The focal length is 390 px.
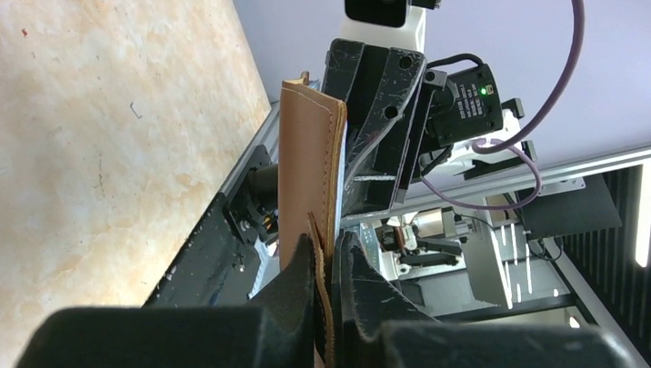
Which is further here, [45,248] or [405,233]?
[405,233]

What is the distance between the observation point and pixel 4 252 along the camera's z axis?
0.21 m

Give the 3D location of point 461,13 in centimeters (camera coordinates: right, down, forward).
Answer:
(24.1, -30.3, 69.2)

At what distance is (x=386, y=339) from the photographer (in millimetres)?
35

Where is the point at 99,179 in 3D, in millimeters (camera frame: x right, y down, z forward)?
(-163, -3, 284)

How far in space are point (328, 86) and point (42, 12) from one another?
0.20 metres

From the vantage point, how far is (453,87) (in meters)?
0.30

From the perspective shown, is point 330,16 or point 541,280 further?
point 541,280

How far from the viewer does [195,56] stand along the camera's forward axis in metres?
0.48

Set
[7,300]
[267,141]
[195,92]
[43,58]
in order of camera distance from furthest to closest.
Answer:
1. [267,141]
2. [195,92]
3. [43,58]
4. [7,300]

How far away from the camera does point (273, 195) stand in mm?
521

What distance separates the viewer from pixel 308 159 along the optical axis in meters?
0.12

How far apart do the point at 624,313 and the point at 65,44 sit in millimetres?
4690

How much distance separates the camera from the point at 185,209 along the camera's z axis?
38.6 centimetres

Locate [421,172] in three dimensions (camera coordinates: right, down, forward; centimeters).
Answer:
(9.9, -1.2, 40.2)

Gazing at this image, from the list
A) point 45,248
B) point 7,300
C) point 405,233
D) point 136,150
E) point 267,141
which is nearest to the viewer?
point 7,300

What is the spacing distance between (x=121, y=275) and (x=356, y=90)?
211 mm

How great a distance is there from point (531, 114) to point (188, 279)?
28.17 inches

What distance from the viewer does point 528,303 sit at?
4.44 m

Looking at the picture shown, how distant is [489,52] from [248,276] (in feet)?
1.93

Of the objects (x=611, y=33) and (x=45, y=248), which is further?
(x=611, y=33)

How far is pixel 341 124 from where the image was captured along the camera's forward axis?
10.0cm

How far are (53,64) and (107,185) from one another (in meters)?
0.09
